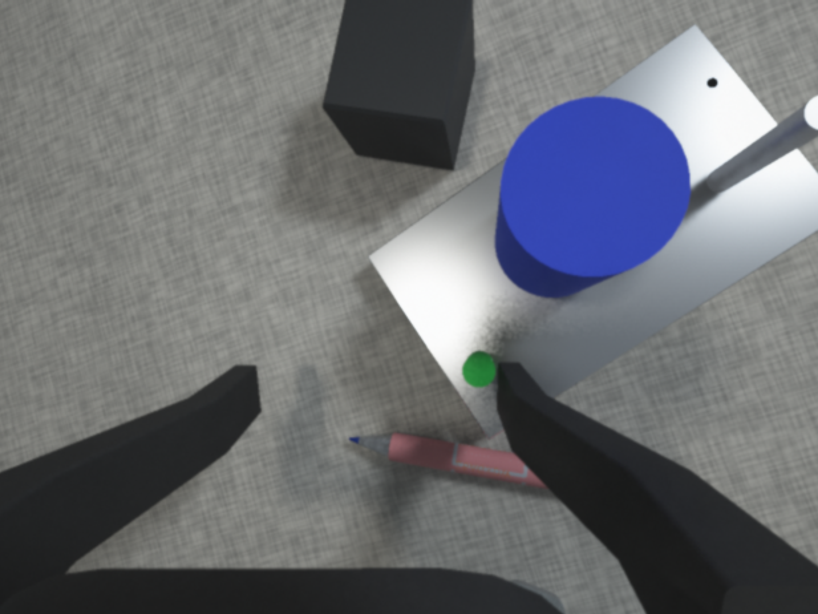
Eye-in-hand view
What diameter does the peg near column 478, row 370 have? 11 millimetres
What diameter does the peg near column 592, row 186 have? 43 millimetres
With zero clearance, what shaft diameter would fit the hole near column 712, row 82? 4 millimetres
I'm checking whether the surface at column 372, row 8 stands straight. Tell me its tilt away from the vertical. 90°
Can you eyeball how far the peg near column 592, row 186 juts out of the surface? 63 millimetres
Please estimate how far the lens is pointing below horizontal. 80°
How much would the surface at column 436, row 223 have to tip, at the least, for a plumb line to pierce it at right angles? 0°
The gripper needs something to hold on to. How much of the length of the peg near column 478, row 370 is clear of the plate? 31 millimetres
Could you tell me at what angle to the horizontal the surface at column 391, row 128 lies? 90°
